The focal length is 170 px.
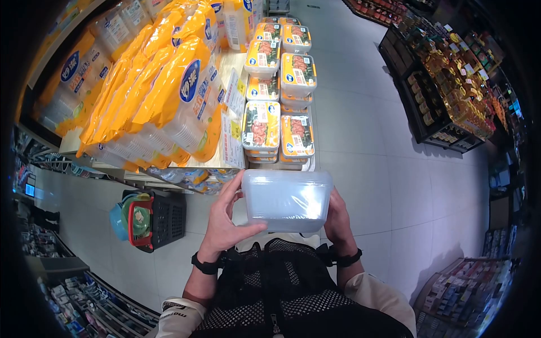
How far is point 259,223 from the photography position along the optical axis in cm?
30.4

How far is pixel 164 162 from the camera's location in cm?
44.9

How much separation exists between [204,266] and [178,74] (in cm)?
39.9

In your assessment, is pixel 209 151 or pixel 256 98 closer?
pixel 209 151

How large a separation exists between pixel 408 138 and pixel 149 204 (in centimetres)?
255.7

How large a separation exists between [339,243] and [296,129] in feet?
1.380

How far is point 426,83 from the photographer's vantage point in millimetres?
1383

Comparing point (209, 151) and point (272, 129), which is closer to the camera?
point (209, 151)

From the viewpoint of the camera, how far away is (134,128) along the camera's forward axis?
0.887ft

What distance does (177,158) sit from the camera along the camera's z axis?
0.454 meters

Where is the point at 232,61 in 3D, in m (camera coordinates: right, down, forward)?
(-0.173, -0.445, 0.609)

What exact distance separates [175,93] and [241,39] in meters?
0.468

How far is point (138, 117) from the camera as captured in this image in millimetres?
241

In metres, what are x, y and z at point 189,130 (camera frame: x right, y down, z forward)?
(-0.199, -0.089, 0.365)

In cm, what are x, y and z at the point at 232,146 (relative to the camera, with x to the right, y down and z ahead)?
(-11.2, -5.8, 45.3)

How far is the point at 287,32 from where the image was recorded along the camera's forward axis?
0.564m

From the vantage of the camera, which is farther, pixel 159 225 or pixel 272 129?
pixel 159 225

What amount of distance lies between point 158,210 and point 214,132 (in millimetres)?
747

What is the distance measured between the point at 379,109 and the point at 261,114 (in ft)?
6.633

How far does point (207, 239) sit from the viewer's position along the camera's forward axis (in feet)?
0.939

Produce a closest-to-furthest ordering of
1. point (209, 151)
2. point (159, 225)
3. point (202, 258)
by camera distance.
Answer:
point (202, 258)
point (209, 151)
point (159, 225)

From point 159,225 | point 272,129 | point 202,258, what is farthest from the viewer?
point 159,225

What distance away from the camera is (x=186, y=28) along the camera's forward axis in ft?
1.099
